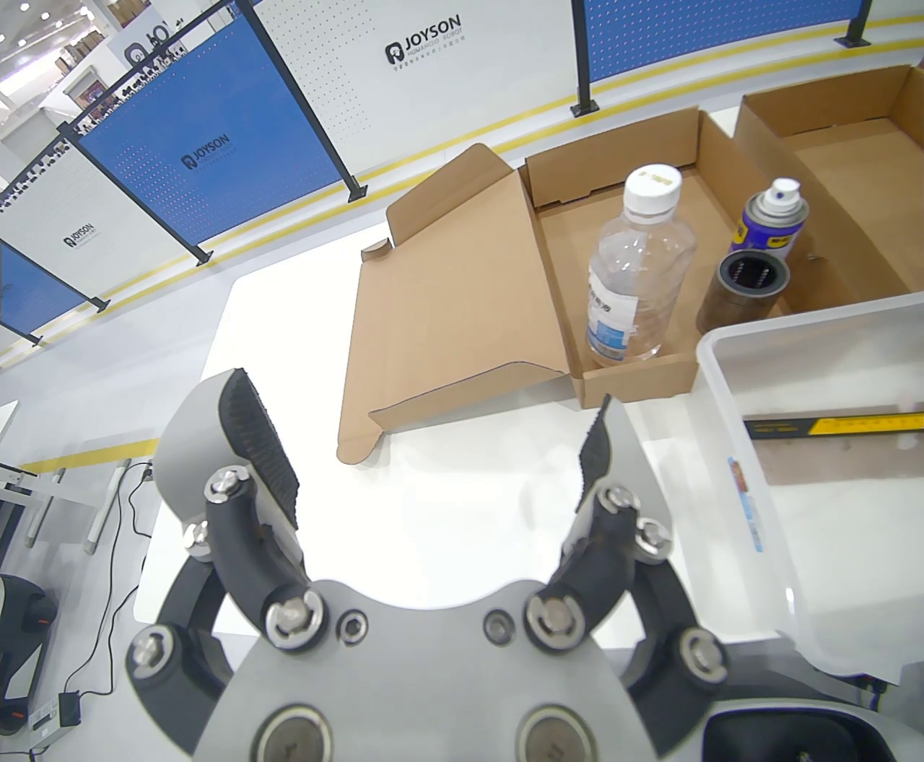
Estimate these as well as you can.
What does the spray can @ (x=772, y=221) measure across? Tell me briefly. 4cm, roughly.
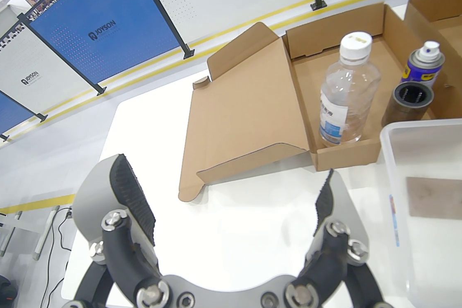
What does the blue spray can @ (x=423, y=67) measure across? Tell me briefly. 4cm, roughly.
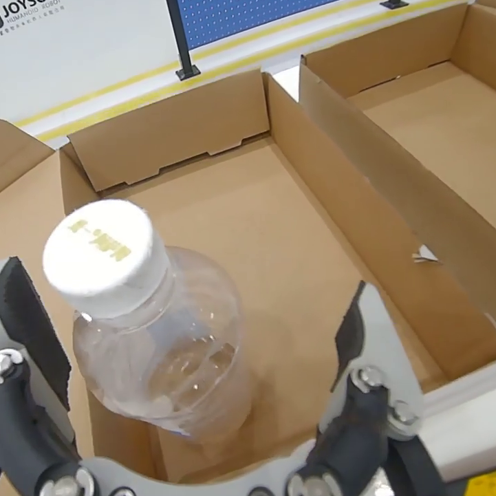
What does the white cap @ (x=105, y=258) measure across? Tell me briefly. 3cm, roughly.
